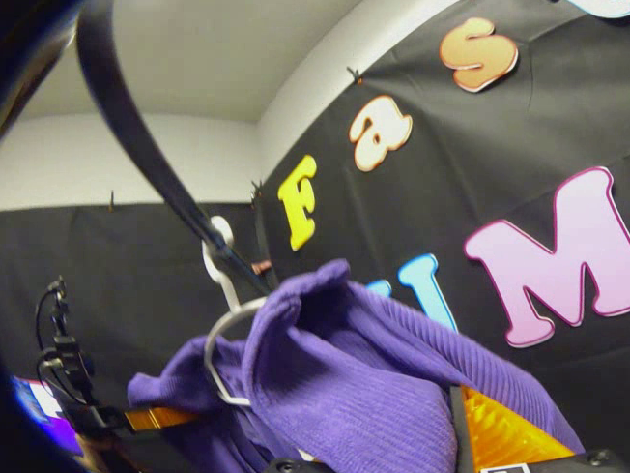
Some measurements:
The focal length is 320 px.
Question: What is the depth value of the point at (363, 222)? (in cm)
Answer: 83.5

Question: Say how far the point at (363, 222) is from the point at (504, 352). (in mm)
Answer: 518

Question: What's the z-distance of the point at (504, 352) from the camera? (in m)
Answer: 0.485

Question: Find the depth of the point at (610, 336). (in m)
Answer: 0.310

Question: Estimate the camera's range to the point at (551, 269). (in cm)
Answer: 40.9

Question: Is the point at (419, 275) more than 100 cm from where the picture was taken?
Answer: No

